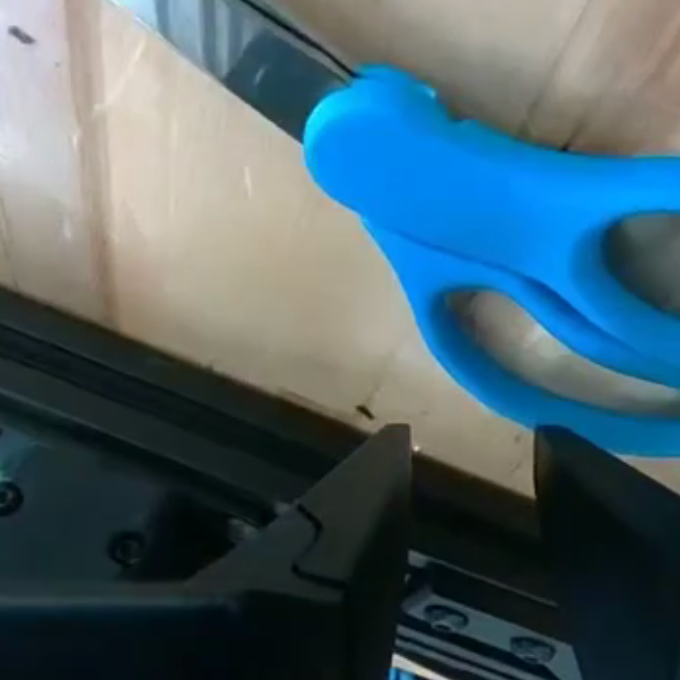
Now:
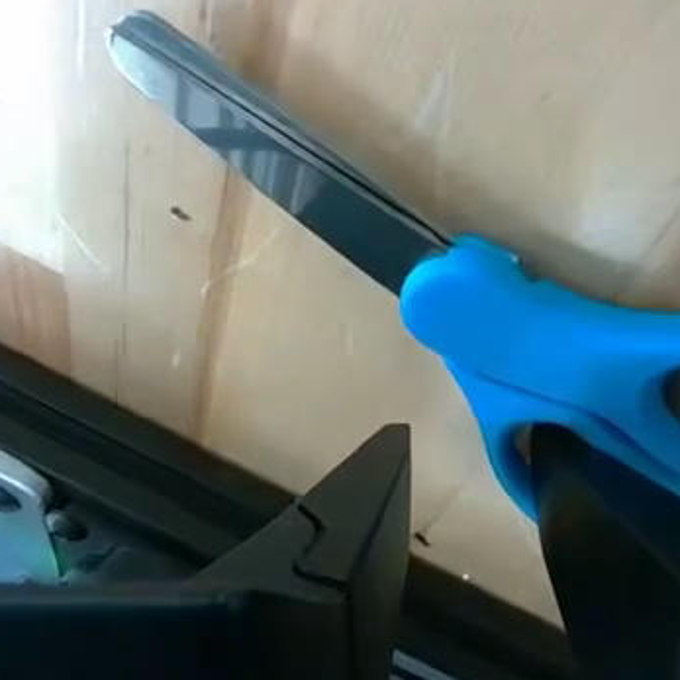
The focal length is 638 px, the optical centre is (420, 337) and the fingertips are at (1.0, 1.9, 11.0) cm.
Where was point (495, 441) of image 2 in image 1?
[425, 311]
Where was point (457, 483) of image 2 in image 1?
[389, 349]
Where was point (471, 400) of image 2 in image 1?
[394, 264]
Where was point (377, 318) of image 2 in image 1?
[276, 156]
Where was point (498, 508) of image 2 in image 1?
[437, 376]
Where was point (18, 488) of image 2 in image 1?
out of view
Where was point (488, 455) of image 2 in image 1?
[419, 327]
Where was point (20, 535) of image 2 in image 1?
out of view
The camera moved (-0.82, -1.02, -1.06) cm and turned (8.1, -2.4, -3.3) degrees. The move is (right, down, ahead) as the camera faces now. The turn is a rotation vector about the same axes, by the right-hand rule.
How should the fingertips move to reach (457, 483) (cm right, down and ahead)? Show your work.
Same point in image 1: (389, 349)
Lens distortion: small
Without the rotation = (389, 349) rotated by (-8.1, 2.4, 3.3) degrees = (412, 439)
Shift in x = 412 − 457 = -45 px
Pixels from centre = 412 − 420 = -8 px
Depth = (focal length × move right − pixels from centre × move ahead) / shift = (638 × (-0.82) − (-8) × (-1.06)) / (-45) = (-523.16 − 8.48) / (-45) = -531.64 / (-45) = 11.8 cm
Right of the camera = (x − centre x) × depth / focal length = (457 − 420) × 11.8 / 638 = 0.7 cm
Down from the camera = (y − centre y) × depth / focal length = (483 − 337) × 11.8 / 638 = 2.7 cm
Offset = (right, down, depth) − fingertips = (0.7, 2.7, 11.8) − (1.0, 1.9, 11.0) = (-0.3, 0.8, 0.8) cm
Between the fingers? maybe
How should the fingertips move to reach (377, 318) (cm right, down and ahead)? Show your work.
Same point in image 1: (276, 156)
Lens distortion: small
Without the rotation = (276, 156) rotated by (-8.1, 2.4, 3.3) degrees = (315, 244)
Shift in y = 244 − 318 = -74 px
Pixels from centre = 244 − 337 = -93 px
Depth = (focal length × move down − pixels from centre × move ahead) / shift = (638 × (-1.02) − (-93) × (-1.06)) / (-74) = (-650.76 − 98.58) / (-74) = -749.34 / (-74) = 10.1 cm
Right of the camera = (x − centre x) × depth / focal length = (377 − 420) × 10.1 / 638 = -0.7 cm
Down from the camera = (y − centre y) × depth / focal length = (318 − 337) × 10.1 / 638 = -0.3 cm
Offset = (right, down, depth) − fingertips = (-0.7, -0.3, 10.1) − (1.0, 1.9, 11.0) = (-1.7, -2.2, -0.9) cm
Between the fingers? no
